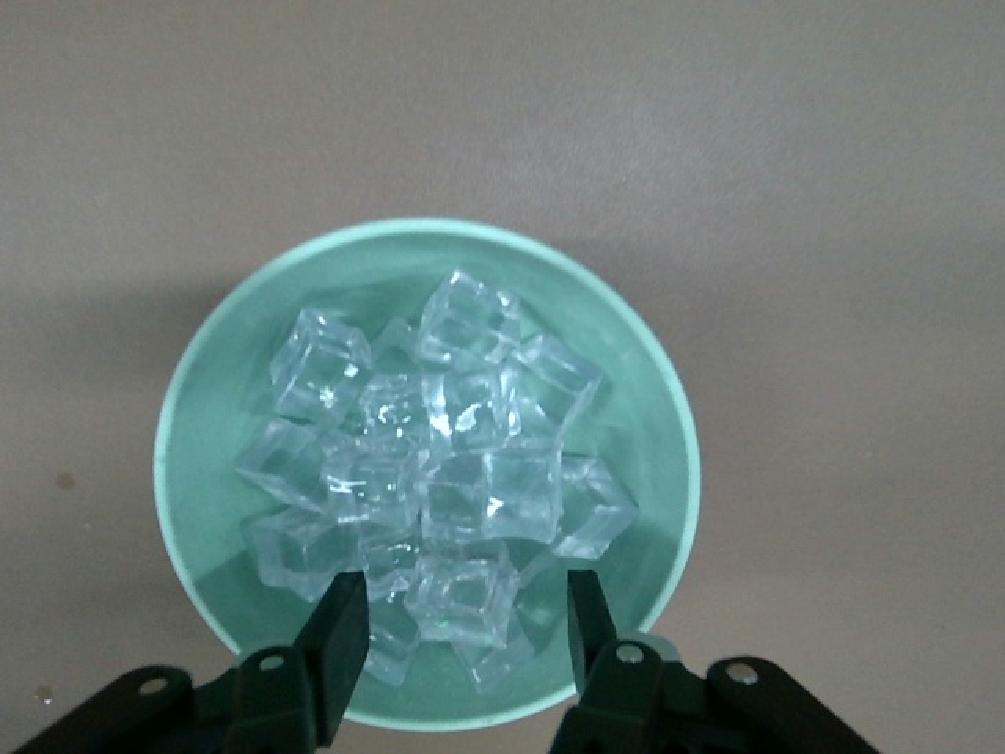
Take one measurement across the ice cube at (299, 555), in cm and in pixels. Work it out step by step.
Real span ≈ 2.8 cm
Opposite edges: (258, 569), (355, 536)
Apparent span = √((355 - 258)² + (569 - 536)²) = 102 px
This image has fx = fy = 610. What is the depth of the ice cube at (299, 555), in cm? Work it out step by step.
Depth = focal length · real span / apparent span = 610 · 2.8 / 102 = 16.7 cm
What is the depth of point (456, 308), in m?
0.162
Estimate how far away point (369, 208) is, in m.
0.185
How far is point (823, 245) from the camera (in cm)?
18.8
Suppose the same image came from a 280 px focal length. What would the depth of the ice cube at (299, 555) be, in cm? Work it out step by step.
Depth = focal length · real span / apparent span = 280 · 2.8 / 102 = 7.7 cm
